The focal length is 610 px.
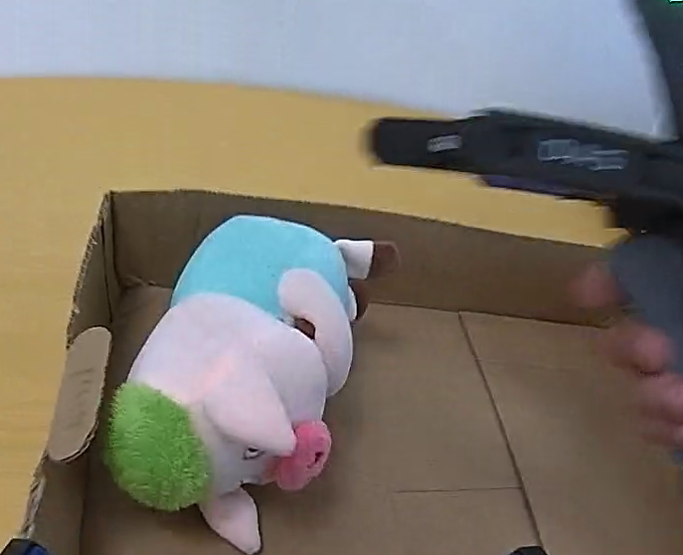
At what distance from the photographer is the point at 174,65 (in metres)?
0.815

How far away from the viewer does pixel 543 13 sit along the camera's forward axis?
81.6cm

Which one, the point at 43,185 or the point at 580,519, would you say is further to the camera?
the point at 43,185

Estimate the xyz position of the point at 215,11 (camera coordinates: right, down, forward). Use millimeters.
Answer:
(-160, -368, 776)

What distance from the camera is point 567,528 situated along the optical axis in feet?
1.076

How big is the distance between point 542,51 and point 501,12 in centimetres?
9.0

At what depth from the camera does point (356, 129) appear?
30.36 inches

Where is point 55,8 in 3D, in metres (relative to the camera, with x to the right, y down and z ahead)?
(-0.376, -0.387, 0.730)

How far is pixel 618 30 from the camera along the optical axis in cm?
83.6

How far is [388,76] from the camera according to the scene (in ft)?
2.829

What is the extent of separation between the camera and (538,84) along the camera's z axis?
0.885m

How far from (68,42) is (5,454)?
66.4 centimetres

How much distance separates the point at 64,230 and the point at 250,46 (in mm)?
452

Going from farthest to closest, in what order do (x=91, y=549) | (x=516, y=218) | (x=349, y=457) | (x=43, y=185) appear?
(x=516, y=218)
(x=43, y=185)
(x=349, y=457)
(x=91, y=549)

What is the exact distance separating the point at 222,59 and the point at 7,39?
312 mm

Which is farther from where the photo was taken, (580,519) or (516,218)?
(516,218)

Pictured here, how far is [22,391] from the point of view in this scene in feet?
1.111
